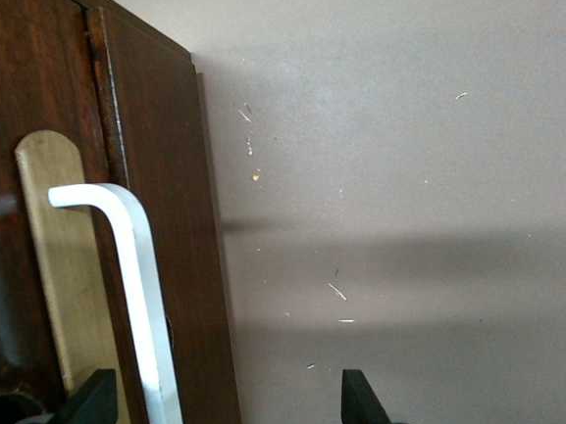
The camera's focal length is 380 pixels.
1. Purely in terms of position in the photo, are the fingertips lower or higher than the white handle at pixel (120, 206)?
In the photo, the fingertips appear lower than the white handle at pixel (120, 206).
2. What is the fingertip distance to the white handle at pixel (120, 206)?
I estimate 88 mm.
